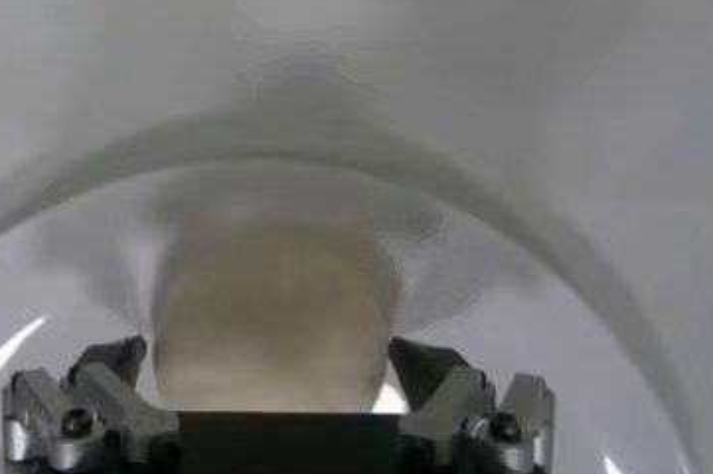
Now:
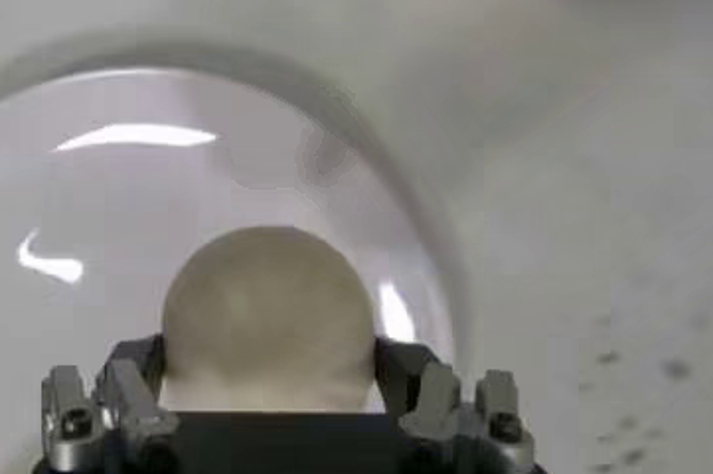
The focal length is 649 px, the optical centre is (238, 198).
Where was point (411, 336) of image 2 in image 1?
[602, 422]
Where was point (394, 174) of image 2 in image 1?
[476, 202]
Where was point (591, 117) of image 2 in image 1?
[712, 18]
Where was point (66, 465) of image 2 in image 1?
on the gripper
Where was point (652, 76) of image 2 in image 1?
out of view
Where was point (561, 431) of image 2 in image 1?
out of view
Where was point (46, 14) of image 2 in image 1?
out of view
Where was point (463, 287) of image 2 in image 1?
[638, 317]
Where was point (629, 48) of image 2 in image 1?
out of view
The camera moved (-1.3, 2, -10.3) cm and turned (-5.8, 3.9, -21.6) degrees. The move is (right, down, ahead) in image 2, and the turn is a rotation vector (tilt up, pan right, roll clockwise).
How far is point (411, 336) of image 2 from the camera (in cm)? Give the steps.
Same point in image 1: (602, 422)
Lens distortion: small
Corrected for the turn = (602, 422) rotated by (5.8, -3.9, 21.6) degrees = (447, 448)
Disparity in y = 448 - 336 = 112 px
Pixels from centre = 448 - 198 = 250 px
Depth = (focal length · move down - pixels from centre · move ahead) / disparity = (649 · 2 - 250 · (-10.3)) / 112 = (1298 - (-2575)) / 112 = 3873 / 112 = 34.6 cm
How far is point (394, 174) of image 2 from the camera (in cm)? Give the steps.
Same point in image 1: (476, 202)
Lens distortion: small
Corrected for the turn = (476, 202) rotated by (5.8, -3.9, 21.6) degrees = (422, 216)
Disparity in y = 216 - 174 = 42 px
Pixels from centre = 216 - 198 = 18 px
Depth = (focal length · move down - pixels from centre · move ahead) / disparity = (649 · 2 - 18 · (-10.3)) / 42 = (1298 - (-185.4)) / 42 = 1483.4 / 42 = 35.3 cm
